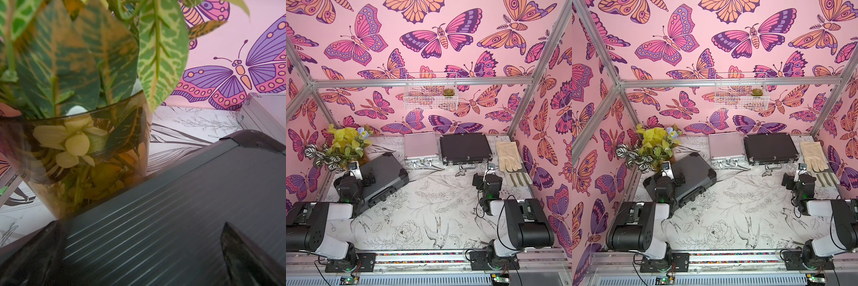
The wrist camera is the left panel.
To be in line with the large black case at (217, 198), the fingertips should slide 5.9 centimetres right.
The vase at (73, 153) sits 6.7 centimetres from the gripper's fingertips.
Along the gripper's pointing direction, the large black case at (217, 198) lies ahead of the fingertips by 3.1 centimetres.
